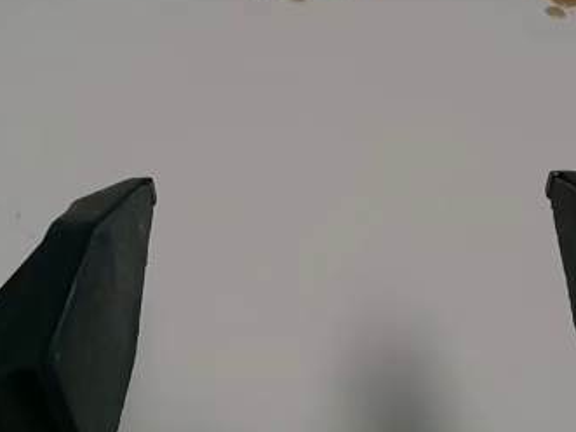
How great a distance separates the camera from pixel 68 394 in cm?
8.3

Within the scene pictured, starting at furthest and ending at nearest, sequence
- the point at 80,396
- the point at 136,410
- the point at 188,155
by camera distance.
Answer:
the point at 188,155, the point at 136,410, the point at 80,396

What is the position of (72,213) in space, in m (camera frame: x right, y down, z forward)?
(-0.032, 0.000, 0.103)

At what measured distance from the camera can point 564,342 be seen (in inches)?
7.69

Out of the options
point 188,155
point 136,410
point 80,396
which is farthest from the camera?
point 188,155

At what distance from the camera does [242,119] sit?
0.25 meters

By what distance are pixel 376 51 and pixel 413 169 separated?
0.07 metres

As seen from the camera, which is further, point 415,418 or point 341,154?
point 341,154

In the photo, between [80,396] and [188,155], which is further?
[188,155]

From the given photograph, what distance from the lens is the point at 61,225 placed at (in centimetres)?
9.8

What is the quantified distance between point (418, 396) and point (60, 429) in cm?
11.6

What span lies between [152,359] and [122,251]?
0.267ft

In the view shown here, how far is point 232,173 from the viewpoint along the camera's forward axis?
22.9cm

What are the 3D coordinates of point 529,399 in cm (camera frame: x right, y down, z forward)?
(6.4, 4.8, 18.2)

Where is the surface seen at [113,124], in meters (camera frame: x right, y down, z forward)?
(-0.061, -0.032, 0.239)

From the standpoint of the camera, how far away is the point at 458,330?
0.20 m

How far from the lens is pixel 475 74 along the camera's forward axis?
28.2 centimetres

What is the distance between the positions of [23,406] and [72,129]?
168 millimetres

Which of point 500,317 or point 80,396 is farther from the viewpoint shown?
point 500,317

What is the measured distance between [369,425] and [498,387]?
0.04 metres

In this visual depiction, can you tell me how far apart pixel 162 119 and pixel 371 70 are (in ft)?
0.29

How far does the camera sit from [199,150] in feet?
0.77

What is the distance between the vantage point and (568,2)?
12.99 inches
